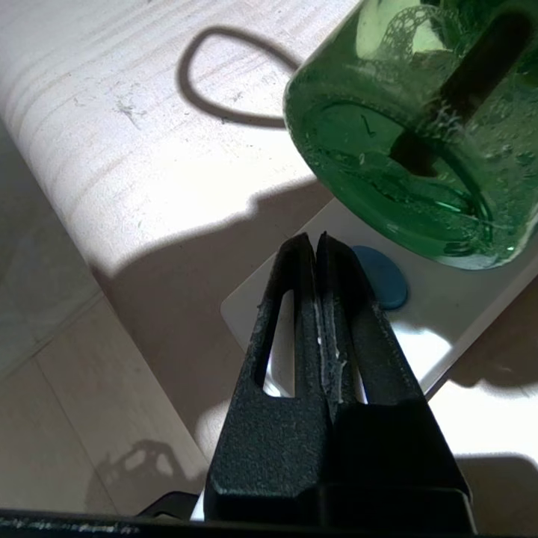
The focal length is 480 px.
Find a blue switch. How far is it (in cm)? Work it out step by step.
Position in the image: (386, 278)
Edges: (370, 247), (400, 308)
Apparent span = √((400 - 370)² + (308 - 247)²) = 68 px
Physical span ≈ 1.8 cm
Depth = focal length · physical span / apparent span = 480 · 1.8 / 68 = 12.7 cm
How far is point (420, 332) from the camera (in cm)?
12.9
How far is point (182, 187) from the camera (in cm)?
19.8
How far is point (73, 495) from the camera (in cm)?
83.4
